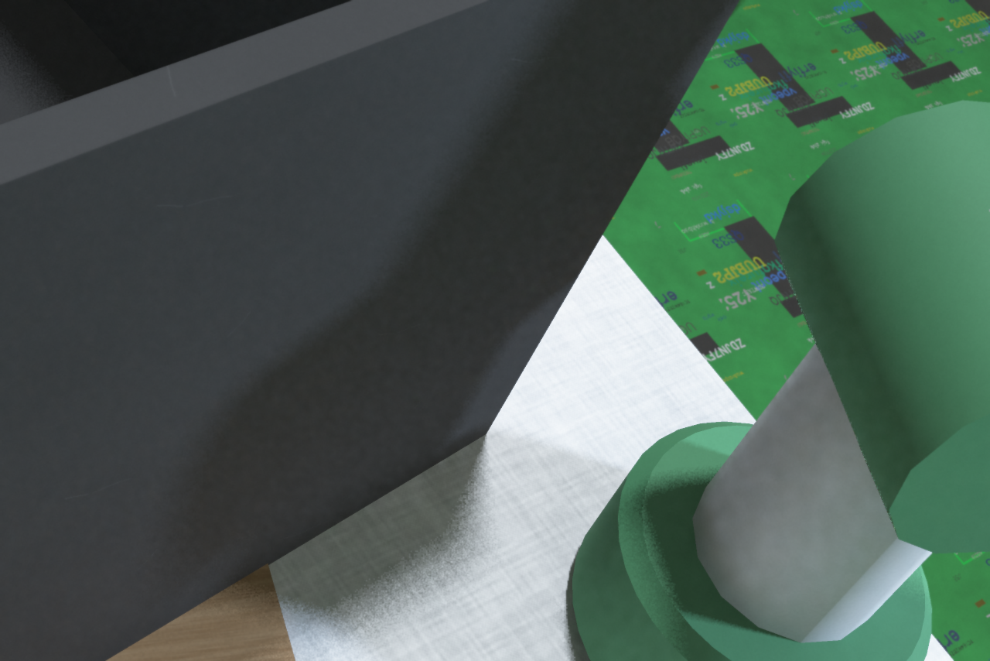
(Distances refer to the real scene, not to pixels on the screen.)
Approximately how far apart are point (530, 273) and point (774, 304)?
5.018ft

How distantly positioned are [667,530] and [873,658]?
5.2 centimetres

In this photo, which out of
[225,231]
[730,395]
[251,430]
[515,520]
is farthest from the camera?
[730,395]

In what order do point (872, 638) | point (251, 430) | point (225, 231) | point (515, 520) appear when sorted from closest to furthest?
1. point (225, 231)
2. point (251, 430)
3. point (872, 638)
4. point (515, 520)

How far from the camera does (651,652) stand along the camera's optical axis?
0.389 meters

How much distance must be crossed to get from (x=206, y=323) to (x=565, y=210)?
10.1 centimetres

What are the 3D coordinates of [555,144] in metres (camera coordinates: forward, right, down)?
(0.332, 0.011, -0.034)

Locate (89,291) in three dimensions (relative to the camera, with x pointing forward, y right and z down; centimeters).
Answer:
(24.9, -5.5, -0.5)

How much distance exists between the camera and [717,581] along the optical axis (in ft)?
1.285

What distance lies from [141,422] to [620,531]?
0.137 meters

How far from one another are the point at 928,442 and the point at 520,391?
6.16 inches

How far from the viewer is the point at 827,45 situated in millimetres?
2209

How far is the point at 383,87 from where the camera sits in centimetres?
26.6

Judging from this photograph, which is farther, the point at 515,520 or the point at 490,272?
the point at 515,520

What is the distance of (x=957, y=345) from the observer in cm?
31.7

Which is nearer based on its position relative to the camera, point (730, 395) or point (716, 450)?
point (716, 450)

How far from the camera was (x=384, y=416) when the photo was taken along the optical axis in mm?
379

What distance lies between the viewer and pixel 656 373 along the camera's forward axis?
18.79 inches

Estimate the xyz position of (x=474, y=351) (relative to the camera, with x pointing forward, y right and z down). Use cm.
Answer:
(38.9, -0.4, 0.4)

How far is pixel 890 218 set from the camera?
0.334 m

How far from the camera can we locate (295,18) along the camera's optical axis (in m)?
0.422

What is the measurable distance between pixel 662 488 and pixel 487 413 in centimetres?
4.9

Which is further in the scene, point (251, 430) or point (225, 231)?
point (251, 430)
